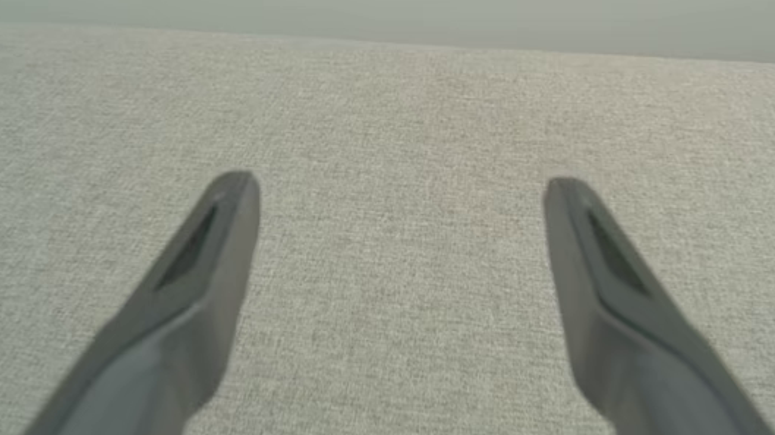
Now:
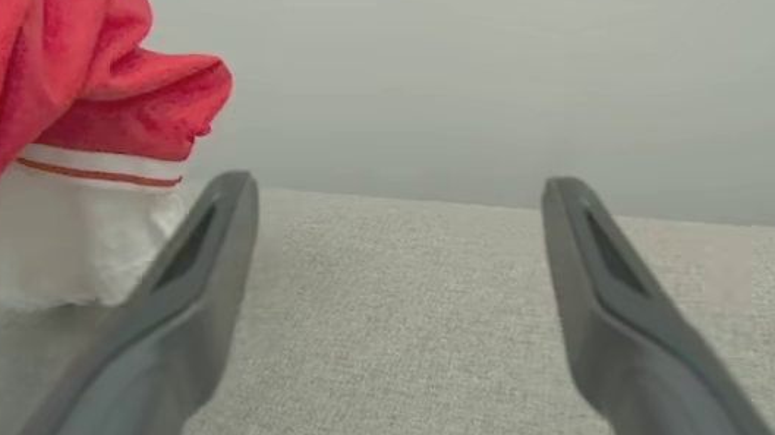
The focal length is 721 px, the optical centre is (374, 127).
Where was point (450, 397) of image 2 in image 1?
[290, 176]
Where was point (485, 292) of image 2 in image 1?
[330, 98]
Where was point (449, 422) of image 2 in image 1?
[287, 195]
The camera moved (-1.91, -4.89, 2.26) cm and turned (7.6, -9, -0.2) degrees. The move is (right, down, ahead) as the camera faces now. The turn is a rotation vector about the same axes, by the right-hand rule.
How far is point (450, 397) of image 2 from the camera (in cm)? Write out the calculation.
Same point in image 1: (290, 176)
Lens distortion: small
With the camera's turn undone = (290, 176) rotated by (-7.6, 9, 0.2) degrees = (403, 273)
Shift in y = 273 - 397 = -124 px
Pixels from centre = 273 - 127 = 146 px
Depth = (focal length · move down - pixels from centre · move ahead) / shift = (721 · (-4.89) - 146 · 2.26) / (-124) = (-3525.69 - 329.96) / (-124) = -3855.65 / (-124) = 31.1 cm
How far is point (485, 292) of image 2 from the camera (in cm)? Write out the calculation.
Same point in image 1: (330, 98)
Lens distortion: small
With the camera's turn undone = (330, 98) rotated by (-7.6, 9, 0.2) degrees = (444, 194)
Shift in y = 194 - 292 = -98 px
Pixels from centre = 194 - 127 = 67 px
Depth = (focal length · move down - pixels from centre · move ahead) / shift = (721 · (-4.89) - 67 · 2.26) / (-98) = (-3525.69 - 151.42) / (-98) = -3677.11 / (-98) = 37.5 cm
